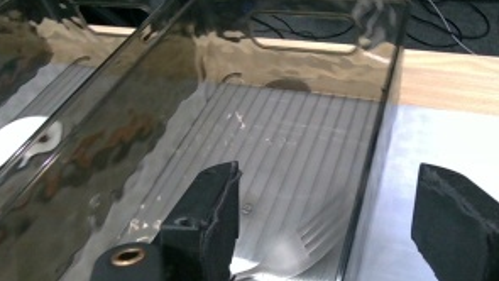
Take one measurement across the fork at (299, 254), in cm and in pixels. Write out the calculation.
Real span ~ 2.6 cm
Edge pixels: (283, 232), (309, 268)
Span in the image = sqrt((309 - 283)**2 + (268 - 232)**2) = 44 px
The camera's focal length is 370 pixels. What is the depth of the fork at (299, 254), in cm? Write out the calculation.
Distance from the camera = focal length * real span / span in the image = 370 * 2.6 / 44 = 21.9 cm
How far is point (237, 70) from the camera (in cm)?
30.8
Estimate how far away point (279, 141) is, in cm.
26.9
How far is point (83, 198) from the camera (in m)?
0.218
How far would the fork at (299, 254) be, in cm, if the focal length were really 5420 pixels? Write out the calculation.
Distance from the camera = focal length * real span / span in the image = 5420 * 2.6 / 44 = 320.3 cm
